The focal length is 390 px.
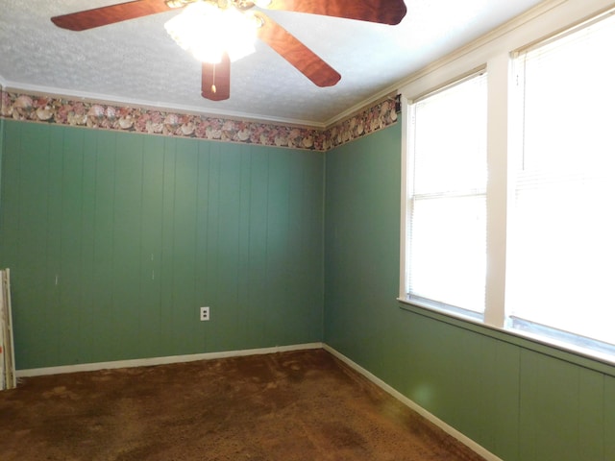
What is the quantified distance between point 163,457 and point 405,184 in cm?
223

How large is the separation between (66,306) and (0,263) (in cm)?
58

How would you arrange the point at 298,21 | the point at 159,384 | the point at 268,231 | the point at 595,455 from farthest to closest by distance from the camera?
1. the point at 268,231
2. the point at 159,384
3. the point at 298,21
4. the point at 595,455

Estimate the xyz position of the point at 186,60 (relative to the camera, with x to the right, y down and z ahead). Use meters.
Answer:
(-0.78, -1.10, 2.49)

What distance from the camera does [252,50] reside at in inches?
54.7

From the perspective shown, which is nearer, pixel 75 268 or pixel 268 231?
pixel 75 268

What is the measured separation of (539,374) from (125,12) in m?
2.31

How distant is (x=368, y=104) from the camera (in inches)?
127

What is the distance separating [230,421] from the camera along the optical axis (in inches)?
97.1

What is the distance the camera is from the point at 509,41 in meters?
2.01

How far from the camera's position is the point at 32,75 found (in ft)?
9.23

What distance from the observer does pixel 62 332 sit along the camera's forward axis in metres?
3.18

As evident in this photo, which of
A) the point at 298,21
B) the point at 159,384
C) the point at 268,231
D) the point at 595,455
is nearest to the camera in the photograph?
the point at 595,455

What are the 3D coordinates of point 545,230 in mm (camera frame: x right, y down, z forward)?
(1144, 2, 1862)

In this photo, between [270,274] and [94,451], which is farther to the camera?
[270,274]

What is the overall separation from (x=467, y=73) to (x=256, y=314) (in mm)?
2699

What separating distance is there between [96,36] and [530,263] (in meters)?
2.67

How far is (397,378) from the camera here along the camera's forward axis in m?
2.82

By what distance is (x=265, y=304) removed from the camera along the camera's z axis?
3.79 m

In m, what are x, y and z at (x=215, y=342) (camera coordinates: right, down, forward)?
(-0.86, 1.05, 3.63)

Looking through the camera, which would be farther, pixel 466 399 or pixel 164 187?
pixel 164 187

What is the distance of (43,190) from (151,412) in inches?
77.0

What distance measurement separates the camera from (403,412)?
8.52 feet
